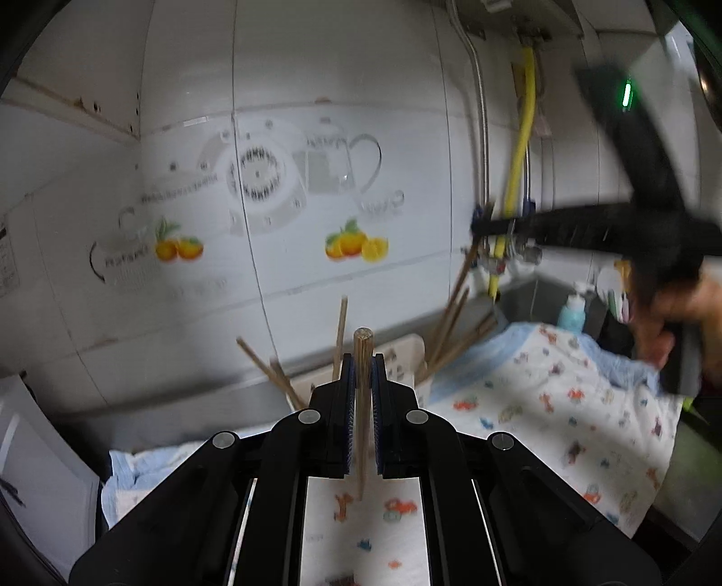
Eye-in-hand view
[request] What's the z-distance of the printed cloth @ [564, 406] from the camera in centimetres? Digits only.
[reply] 37.0
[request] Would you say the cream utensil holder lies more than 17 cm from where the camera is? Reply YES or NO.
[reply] YES.
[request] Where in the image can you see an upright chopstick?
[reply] [362, 383]
